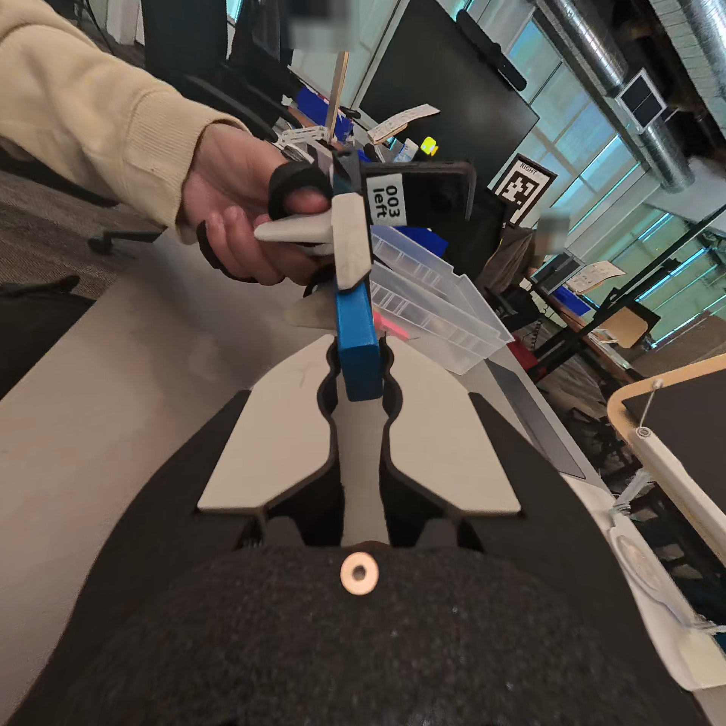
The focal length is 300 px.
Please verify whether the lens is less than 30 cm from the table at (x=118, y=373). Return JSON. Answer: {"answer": true}
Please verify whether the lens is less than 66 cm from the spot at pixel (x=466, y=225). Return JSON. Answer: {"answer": false}
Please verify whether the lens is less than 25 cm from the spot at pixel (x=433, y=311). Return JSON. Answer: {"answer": false}
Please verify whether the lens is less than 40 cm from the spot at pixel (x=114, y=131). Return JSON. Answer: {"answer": true}
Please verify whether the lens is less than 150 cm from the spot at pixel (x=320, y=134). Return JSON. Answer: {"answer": true}
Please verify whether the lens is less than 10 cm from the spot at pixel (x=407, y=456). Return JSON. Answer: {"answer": true}
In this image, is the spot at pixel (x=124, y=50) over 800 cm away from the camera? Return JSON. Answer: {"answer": false}
